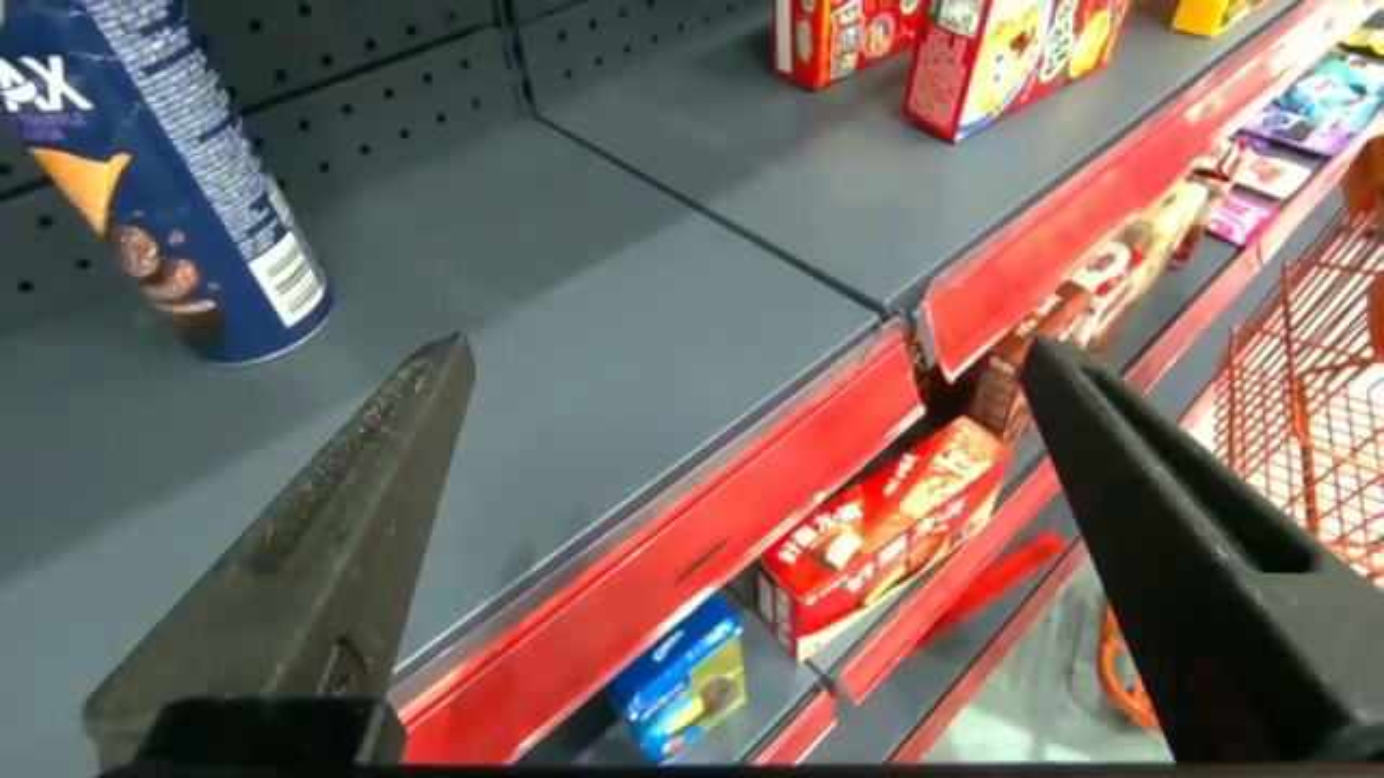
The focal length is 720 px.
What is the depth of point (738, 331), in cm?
30.0
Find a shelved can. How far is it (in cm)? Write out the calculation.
Pixel: (184, 195)
Opposite edges: (78, 210), (243, 125)
Size in pixels = √((243 - 78)² + (210 - 125)²) = 186 px
Physical size ≈ 6.3 cm
Depth = focal length × physical size / size in pixels = 720 × 6.3 / 186 = 24.4 cm
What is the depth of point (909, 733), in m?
0.939
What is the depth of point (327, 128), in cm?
37.6
